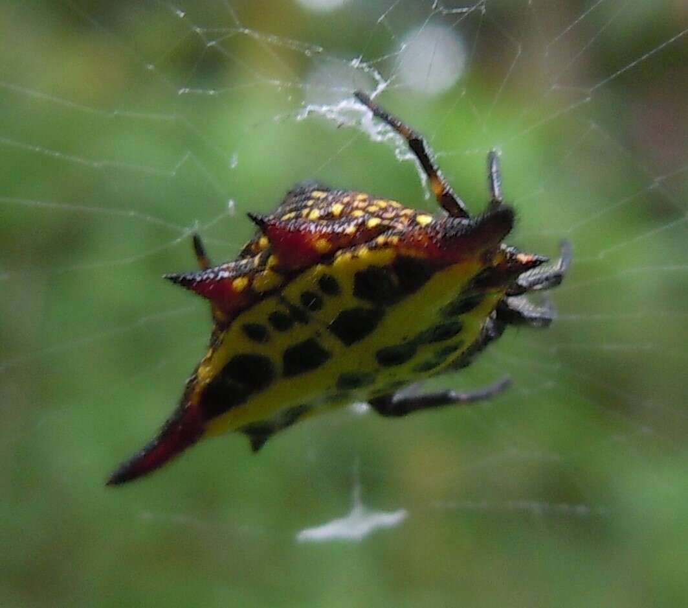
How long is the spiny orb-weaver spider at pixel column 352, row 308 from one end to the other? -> approx. 1.3 centimetres
